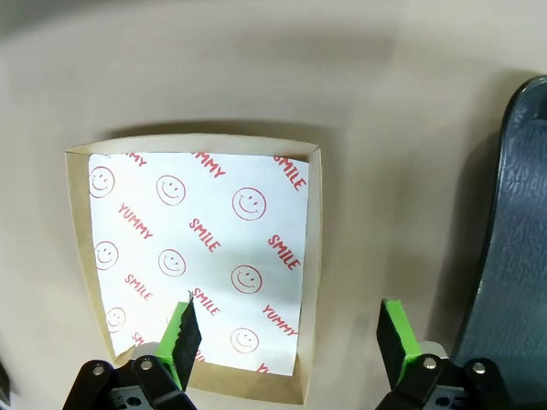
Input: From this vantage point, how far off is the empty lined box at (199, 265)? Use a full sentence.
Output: The empty lined box at (199, 265) appears at a camera distance of 18 centimeters.
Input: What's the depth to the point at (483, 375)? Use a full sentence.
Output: The camera sees the point at (483, 375) at a depth of 7 centimeters.
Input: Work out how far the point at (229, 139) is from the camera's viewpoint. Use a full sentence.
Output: The distance between the lens and the point at (229, 139) is 15 centimeters.
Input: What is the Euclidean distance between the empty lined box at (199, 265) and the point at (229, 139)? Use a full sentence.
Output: The Euclidean distance from the empty lined box at (199, 265) to the point at (229, 139) measures 7 centimeters.
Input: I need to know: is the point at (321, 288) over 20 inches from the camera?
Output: No
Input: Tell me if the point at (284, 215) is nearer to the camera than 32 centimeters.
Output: Yes
